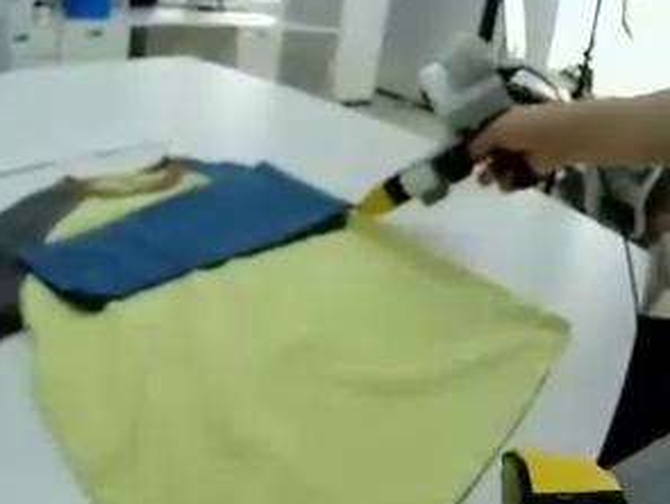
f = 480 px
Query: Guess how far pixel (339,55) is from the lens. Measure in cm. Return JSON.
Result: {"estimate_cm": 416.2}
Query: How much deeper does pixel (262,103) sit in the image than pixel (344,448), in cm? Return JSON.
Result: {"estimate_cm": 60.1}
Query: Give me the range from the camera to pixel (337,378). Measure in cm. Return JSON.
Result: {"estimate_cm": 28.1}
